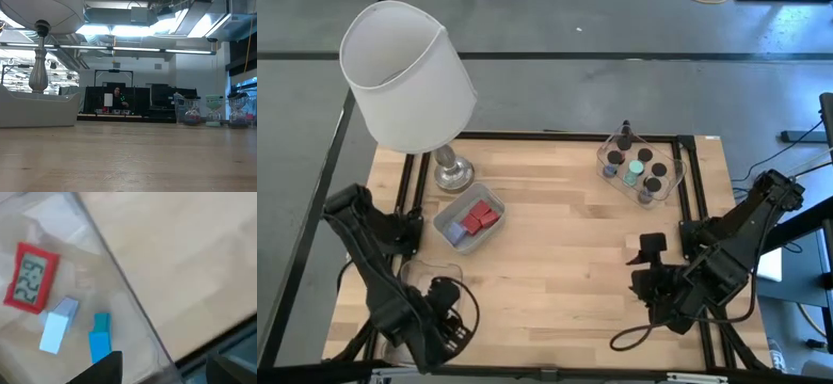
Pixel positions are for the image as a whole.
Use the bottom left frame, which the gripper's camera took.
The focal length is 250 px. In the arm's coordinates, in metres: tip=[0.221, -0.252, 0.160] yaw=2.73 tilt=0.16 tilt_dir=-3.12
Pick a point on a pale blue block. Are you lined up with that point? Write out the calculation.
Pale blue block: pixel (57, 324)
Spot straight below the gripper: (126, 293)
Gap right in the picture ~ -0.063 m
Gap up in the picture ~ -0.013 m
Picture right, in the arm's axes = (cos(yaw), sin(yaw)) = (cos(2.73), sin(2.73)) = (-0.916, 0.400)
Picture up, in the arm's axes = (-sin(yaw), cos(yaw)) = (-0.400, -0.916)
Move = gap right * picture right + gap up * picture up = -0.063 * (-0.916, 0.400) + (-0.013) * (-0.400, -0.916) = (0.063, -0.013) m
New position = tip + move = (0.221, -0.252) + (0.063, -0.013) = (0.284, -0.265) m
Length of the move = sqrt(0.063**2 + (-0.013)**2) = 0.064 m
Lined up (within 0.02 m)? 0.064 >= 0.02, so no
